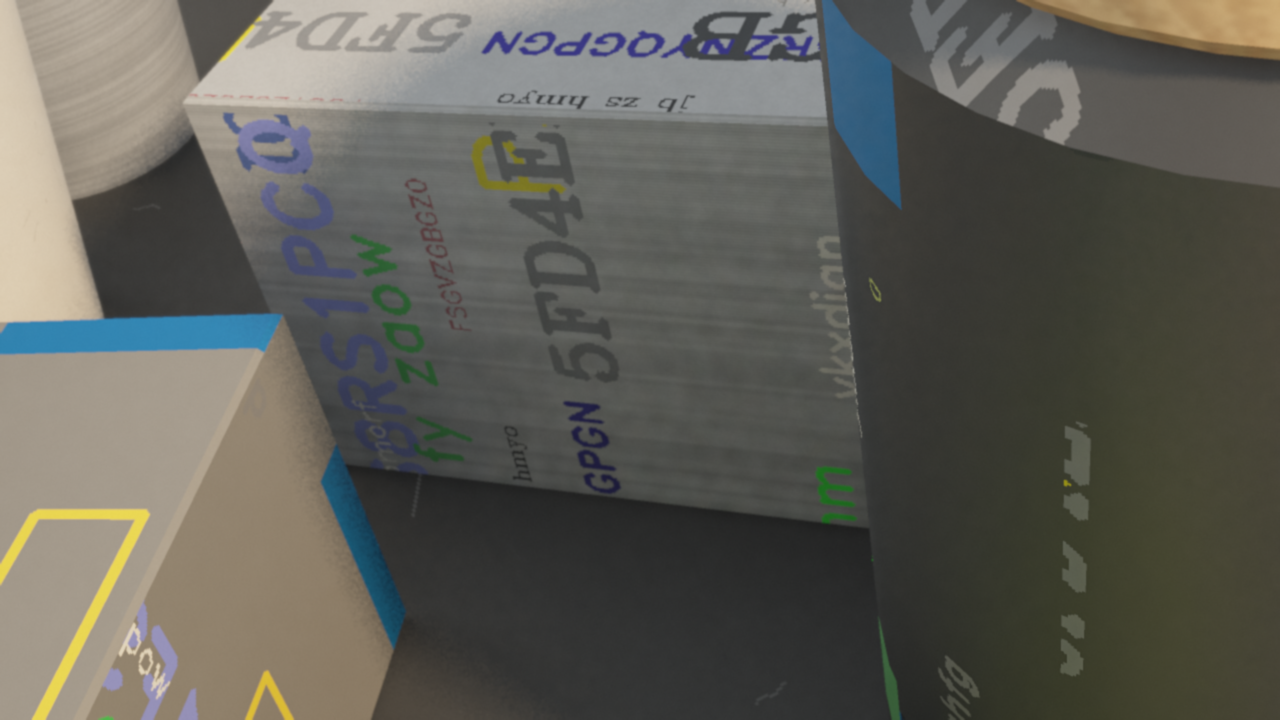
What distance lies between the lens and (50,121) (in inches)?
13.48

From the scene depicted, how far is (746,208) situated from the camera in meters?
0.207

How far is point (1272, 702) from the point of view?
11.8cm

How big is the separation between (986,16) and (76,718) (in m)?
0.116

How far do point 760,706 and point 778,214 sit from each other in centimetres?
7.1

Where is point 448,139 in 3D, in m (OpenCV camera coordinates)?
(-0.026, -0.030, 0.215)

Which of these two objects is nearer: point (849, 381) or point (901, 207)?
point (901, 207)

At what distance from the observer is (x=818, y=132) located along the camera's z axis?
0.196 m

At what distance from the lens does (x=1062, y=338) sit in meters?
0.105

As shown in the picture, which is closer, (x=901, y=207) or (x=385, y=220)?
(x=901, y=207)

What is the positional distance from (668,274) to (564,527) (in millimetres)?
56

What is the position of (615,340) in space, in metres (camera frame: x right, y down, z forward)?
(-0.004, -0.003, 0.232)

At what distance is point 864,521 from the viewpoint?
0.243 m

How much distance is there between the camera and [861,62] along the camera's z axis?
0.360 feet

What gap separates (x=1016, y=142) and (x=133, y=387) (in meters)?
0.135

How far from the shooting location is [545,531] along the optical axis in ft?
0.838

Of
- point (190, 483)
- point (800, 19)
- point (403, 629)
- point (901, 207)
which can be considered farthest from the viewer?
point (403, 629)

